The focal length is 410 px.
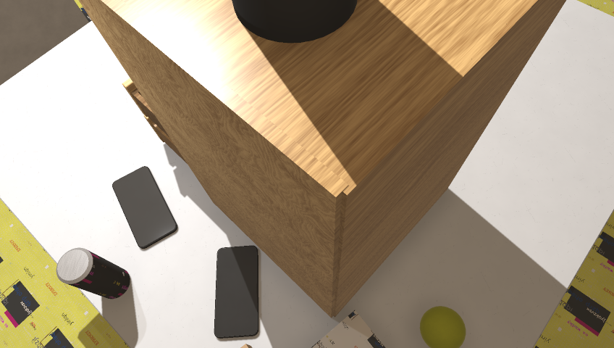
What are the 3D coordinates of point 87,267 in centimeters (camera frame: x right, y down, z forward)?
(-31.6, 13.5, 58.9)

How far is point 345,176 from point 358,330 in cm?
47.5

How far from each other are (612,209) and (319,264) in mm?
626

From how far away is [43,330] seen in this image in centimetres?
141.4

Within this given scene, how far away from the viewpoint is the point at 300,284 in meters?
0.66

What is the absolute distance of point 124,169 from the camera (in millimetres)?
812

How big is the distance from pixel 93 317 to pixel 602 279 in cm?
176.5

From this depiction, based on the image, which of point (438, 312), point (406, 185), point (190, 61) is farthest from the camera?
point (438, 312)

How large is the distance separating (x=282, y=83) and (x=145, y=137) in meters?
0.67

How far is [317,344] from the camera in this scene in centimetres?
62.4

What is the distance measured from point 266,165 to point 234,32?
0.09 m

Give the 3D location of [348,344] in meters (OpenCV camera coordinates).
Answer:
(0.063, 0.259, 0.623)

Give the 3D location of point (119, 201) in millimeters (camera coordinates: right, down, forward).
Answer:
(-353, 53, 771)

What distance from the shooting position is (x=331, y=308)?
1.896ft

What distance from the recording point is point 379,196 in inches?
11.48

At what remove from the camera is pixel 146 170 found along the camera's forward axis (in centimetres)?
79.8

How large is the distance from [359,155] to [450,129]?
148mm

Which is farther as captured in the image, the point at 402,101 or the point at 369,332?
the point at 369,332

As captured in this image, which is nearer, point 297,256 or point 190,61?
point 190,61

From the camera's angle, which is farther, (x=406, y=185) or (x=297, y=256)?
(x=297, y=256)

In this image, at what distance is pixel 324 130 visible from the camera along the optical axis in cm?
23.8

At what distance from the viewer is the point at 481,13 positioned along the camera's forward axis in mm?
273

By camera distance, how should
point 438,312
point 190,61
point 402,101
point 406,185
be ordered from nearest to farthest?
point 402,101, point 190,61, point 406,185, point 438,312
